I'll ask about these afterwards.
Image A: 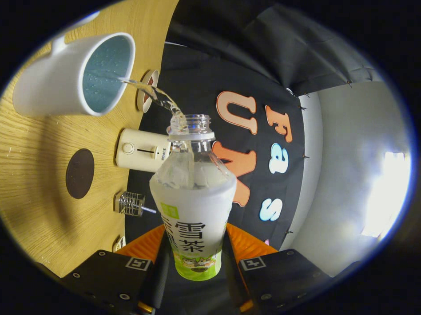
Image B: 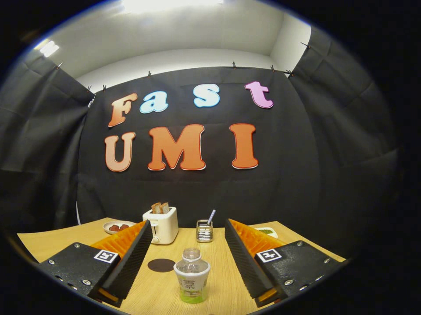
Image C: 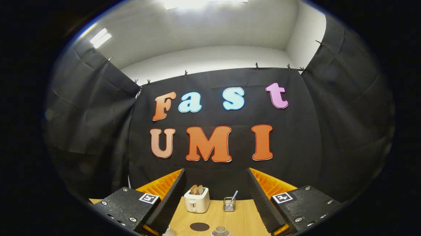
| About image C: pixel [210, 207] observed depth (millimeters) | 534 |
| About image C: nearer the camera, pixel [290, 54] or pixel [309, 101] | pixel [309, 101] |
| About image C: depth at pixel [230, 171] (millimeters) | 721 |
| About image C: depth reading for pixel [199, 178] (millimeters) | 750 |
